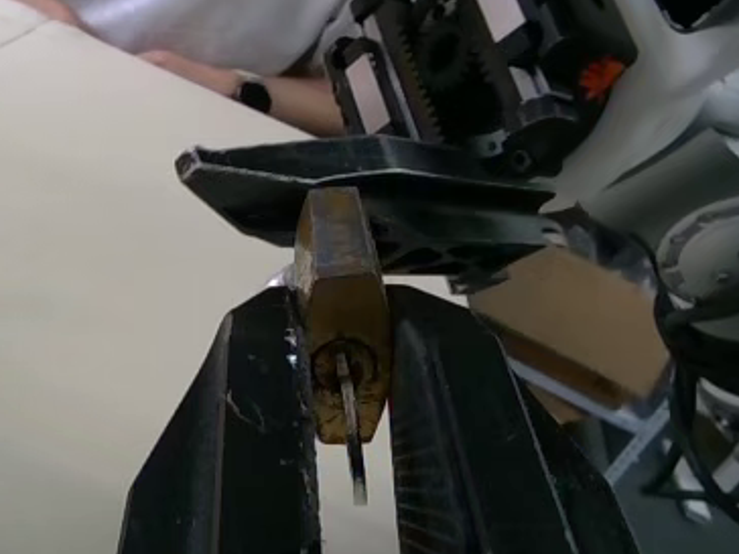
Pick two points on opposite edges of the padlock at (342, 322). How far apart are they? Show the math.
Actual size ≈ 3.4 cm
Edge pixels: (320, 190), (364, 444)
Size in pixels = √((364 - 320)² + (444 - 190)²) = 258 px
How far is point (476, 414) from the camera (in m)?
0.068
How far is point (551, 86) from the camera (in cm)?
14.0
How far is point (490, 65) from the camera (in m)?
0.146
